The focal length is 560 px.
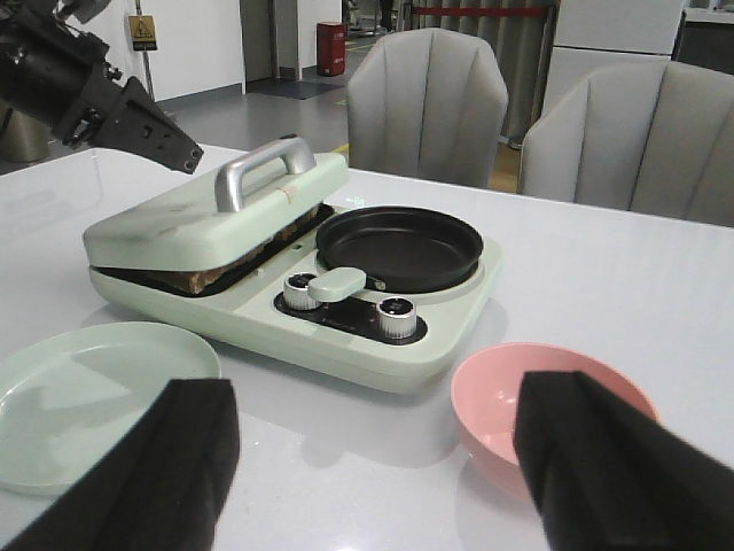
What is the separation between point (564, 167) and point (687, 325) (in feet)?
2.430

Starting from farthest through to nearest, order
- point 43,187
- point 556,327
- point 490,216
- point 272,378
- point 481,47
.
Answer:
1. point 481,47
2. point 43,187
3. point 490,216
4. point 556,327
5. point 272,378

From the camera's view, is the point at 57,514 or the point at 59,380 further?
the point at 59,380

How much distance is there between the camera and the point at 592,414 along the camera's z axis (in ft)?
0.300

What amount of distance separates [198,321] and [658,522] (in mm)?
451

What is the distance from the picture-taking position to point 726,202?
1103 millimetres

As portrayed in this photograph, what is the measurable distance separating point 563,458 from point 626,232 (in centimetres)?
77.4

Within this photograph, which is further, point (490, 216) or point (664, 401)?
point (490, 216)

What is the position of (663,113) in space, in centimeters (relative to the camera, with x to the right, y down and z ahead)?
(63.5, -31.6, 120.8)

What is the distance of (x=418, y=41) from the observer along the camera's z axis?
176.4 cm

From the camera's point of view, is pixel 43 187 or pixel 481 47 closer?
pixel 43 187

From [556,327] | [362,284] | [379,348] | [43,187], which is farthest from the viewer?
[43,187]

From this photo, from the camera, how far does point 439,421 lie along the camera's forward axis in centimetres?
44.0

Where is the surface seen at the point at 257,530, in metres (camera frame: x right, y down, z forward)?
(-0.066, 0.167, 0.353)

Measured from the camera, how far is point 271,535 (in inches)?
13.81

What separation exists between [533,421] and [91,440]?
1.300 feet

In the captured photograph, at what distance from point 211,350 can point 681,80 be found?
1.160 metres

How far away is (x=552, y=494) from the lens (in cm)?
8.8

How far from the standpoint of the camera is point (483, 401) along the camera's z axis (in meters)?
0.414

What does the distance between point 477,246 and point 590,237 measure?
11.29 inches

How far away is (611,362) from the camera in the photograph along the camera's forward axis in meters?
0.517

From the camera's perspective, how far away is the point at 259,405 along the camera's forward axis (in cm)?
45.1

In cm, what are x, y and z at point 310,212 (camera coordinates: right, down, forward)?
(-6.0, -5.5, 63.0)
